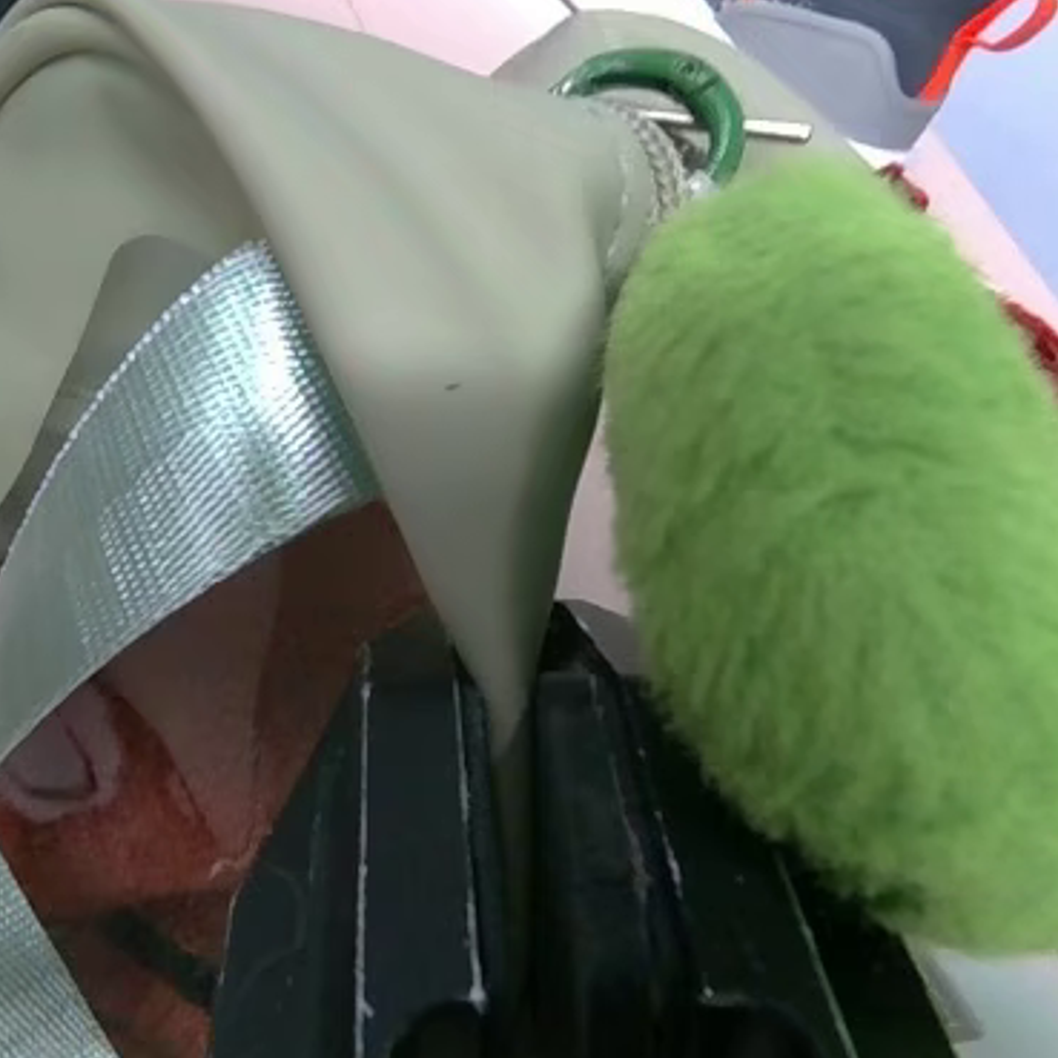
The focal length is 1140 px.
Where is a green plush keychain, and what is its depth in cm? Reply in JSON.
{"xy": [890, 600], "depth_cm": 5.6}
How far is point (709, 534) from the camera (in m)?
0.062
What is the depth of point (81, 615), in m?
0.081
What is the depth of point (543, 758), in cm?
7.2
